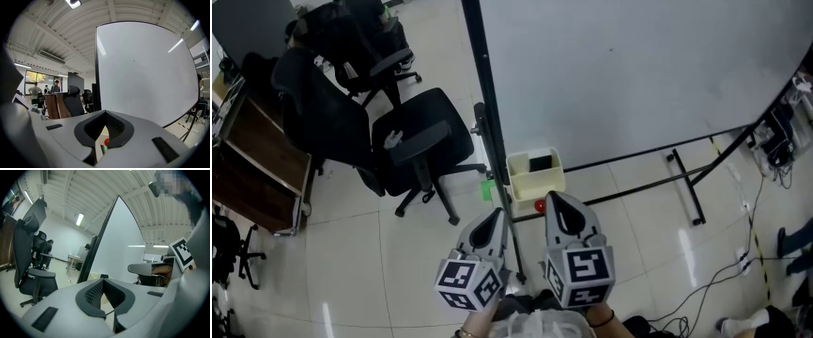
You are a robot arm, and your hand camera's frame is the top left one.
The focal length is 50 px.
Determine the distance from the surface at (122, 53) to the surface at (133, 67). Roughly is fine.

0.10 m

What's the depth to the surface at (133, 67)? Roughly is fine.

0.22 m

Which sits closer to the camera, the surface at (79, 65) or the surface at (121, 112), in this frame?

the surface at (121, 112)

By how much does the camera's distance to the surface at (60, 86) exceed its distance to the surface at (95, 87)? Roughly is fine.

2.56 m

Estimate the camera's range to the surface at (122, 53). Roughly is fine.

0.24 m

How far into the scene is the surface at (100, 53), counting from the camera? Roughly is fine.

0.28 m

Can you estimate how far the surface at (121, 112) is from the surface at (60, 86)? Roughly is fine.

4.16 m

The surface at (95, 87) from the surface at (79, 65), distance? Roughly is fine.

3.03 m

